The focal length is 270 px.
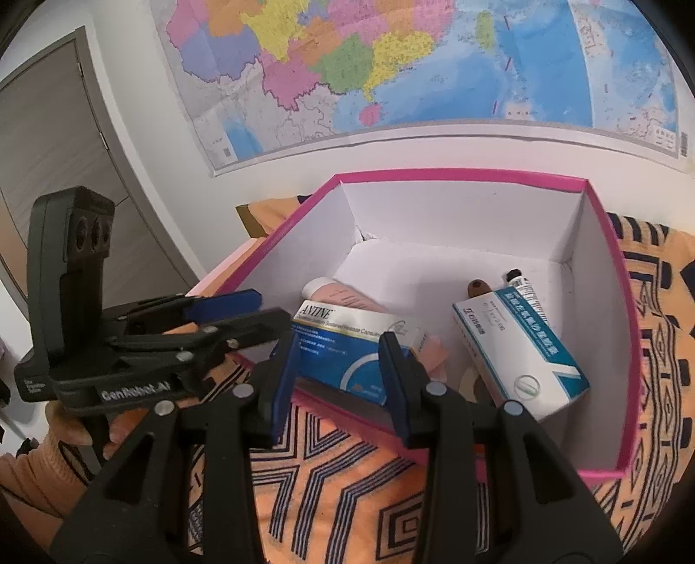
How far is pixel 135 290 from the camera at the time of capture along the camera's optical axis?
1067 millimetres

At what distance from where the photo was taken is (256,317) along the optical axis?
0.137 m

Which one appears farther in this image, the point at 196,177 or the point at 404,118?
the point at 196,177

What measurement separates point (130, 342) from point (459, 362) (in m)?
0.230

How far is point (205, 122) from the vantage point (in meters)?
0.503

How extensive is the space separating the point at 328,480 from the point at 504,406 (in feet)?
0.539

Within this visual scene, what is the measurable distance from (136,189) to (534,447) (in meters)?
1.488

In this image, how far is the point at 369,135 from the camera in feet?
1.057

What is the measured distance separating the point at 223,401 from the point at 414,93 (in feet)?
1.072

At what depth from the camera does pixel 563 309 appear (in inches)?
7.26

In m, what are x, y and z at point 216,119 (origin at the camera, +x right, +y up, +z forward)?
(-0.263, 0.336, 0.475)

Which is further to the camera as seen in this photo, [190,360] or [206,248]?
[206,248]

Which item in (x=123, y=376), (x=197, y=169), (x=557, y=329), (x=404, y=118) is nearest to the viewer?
(x=123, y=376)

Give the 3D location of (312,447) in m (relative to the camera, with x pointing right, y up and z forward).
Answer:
(-0.020, -0.145, 0.186)

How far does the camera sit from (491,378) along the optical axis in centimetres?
13.8

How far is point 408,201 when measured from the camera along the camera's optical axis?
0.289 metres

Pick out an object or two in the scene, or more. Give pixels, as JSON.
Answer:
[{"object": "pink box", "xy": [608, 260]}, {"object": "ANTINE carton", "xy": [348, 347]}]

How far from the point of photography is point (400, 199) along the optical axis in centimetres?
29.3
